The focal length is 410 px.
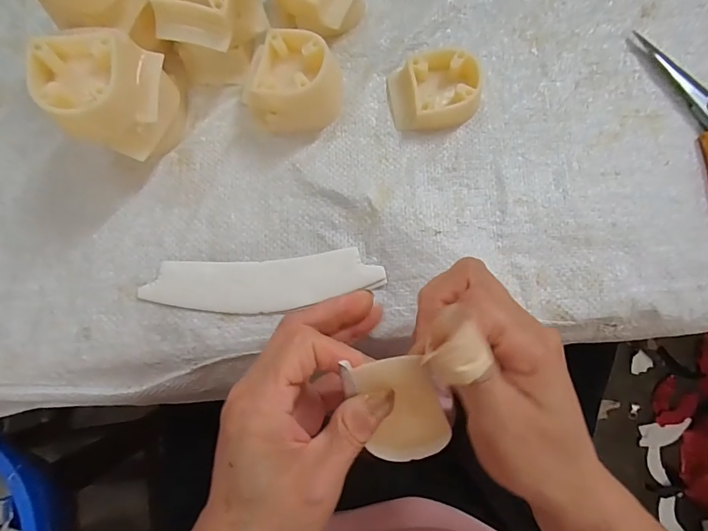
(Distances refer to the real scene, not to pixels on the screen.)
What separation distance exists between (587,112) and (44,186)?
38.6 centimetres

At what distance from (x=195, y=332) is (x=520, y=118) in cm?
26.8

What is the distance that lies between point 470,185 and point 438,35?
11.9 cm

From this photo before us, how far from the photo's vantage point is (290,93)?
0.858 ft

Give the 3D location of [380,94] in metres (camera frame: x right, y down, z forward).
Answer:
(0.019, -0.123, 0.300)

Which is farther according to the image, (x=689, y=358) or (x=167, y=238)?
(x=689, y=358)

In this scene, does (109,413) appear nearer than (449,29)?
No

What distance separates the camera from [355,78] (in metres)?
0.303

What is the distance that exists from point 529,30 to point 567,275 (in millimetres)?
184

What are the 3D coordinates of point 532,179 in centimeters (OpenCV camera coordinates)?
(12.4, -5.9, 28.6)

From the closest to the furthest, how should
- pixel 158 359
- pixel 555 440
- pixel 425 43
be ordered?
1. pixel 555 440
2. pixel 158 359
3. pixel 425 43

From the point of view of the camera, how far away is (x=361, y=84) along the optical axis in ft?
0.990

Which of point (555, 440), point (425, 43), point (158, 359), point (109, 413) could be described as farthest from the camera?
point (109, 413)

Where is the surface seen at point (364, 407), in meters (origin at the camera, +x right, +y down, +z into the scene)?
(0.005, 0.064, 0.182)

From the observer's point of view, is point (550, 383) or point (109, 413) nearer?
point (550, 383)

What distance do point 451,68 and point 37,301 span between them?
31.8 cm

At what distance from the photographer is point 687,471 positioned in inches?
35.29

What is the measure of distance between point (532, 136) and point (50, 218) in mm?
340

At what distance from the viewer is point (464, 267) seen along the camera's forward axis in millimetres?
191

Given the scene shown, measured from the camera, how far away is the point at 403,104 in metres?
0.291

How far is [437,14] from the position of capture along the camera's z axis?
1.015 feet

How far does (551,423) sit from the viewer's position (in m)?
0.158

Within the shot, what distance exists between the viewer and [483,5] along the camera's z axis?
314 mm
